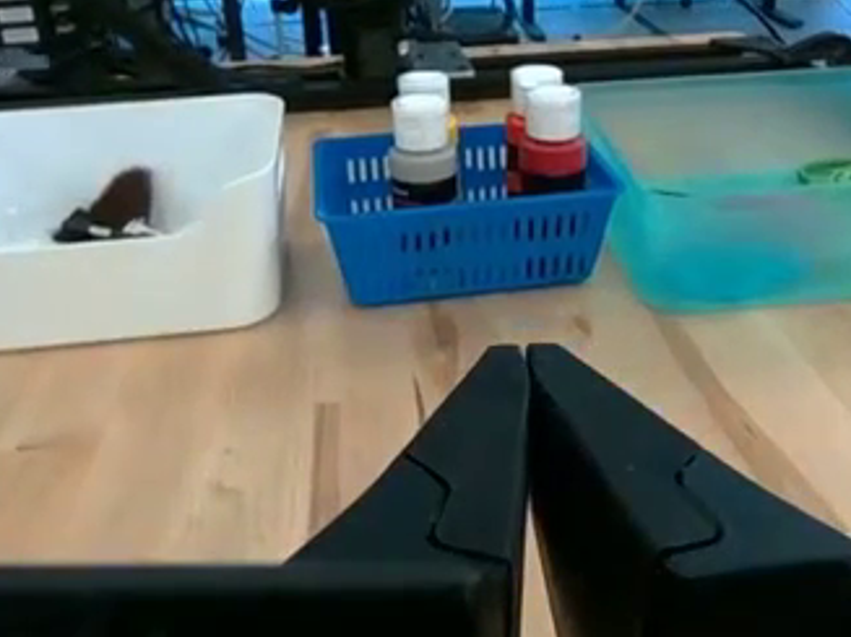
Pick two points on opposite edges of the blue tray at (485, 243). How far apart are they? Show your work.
Physical span ≈ 14.1 cm
Edge pixels: (324, 224), (615, 198)
Apparent span = √((615 - 324)² + (224 - 198)²) = 292 px
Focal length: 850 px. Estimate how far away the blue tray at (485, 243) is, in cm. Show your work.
Distance from the camera = focal length × physical span / apparent span = 850 × 14.1 / 292 = 41.0 cm
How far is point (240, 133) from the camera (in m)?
0.499
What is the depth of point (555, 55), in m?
0.786
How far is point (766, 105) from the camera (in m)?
0.561
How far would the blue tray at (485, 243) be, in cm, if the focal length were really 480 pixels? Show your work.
Distance from the camera = focal length × physical span / apparent span = 480 × 14.1 / 292 = 23.2 cm
